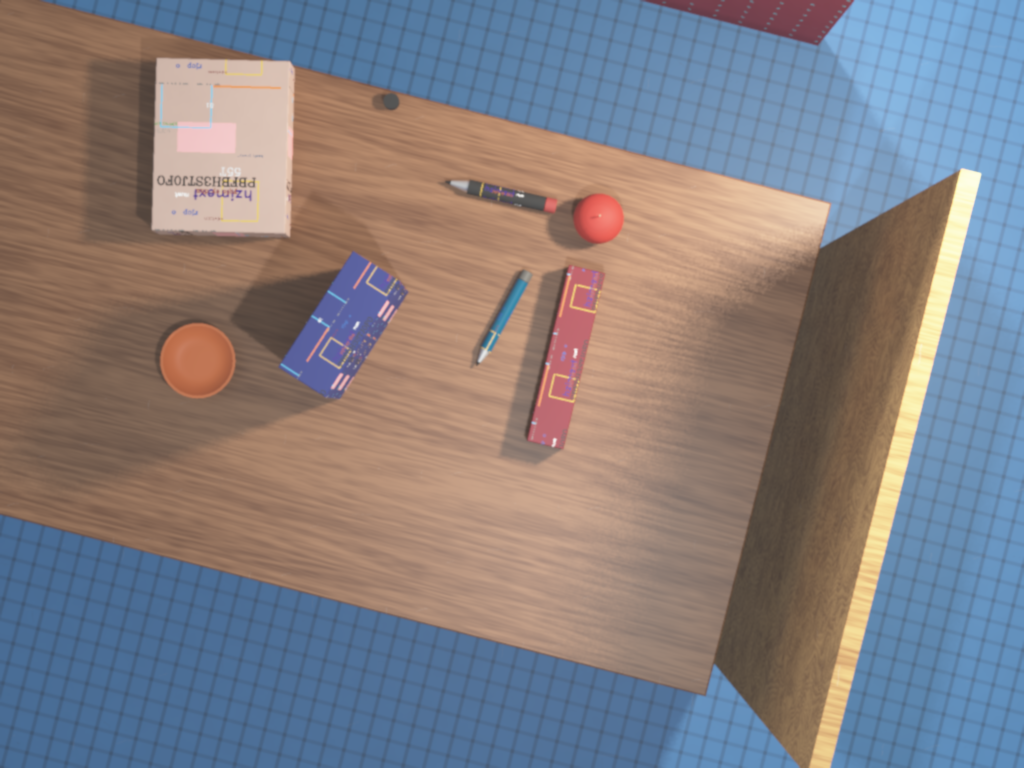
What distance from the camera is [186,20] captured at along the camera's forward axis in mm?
3365

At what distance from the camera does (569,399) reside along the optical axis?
2.543 metres

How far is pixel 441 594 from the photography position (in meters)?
2.577

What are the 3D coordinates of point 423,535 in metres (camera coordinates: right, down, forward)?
(-0.106, 0.181, 2.578)

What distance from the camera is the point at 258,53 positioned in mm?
3364

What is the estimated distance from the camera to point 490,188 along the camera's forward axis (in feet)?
8.424

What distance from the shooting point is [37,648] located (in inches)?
131.83

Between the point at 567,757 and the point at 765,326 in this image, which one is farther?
the point at 567,757

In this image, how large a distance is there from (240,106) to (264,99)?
2.9 centimetres

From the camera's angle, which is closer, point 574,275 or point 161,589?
point 574,275

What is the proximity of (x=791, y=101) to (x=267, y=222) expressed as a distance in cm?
113.4

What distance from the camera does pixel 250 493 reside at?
8.461 ft

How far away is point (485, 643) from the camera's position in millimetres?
3348

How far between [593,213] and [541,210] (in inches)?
2.94

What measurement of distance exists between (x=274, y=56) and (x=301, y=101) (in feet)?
2.639

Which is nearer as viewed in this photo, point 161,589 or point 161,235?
point 161,235

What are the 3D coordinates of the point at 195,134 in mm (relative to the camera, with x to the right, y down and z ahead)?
(-371, -293, 2527)
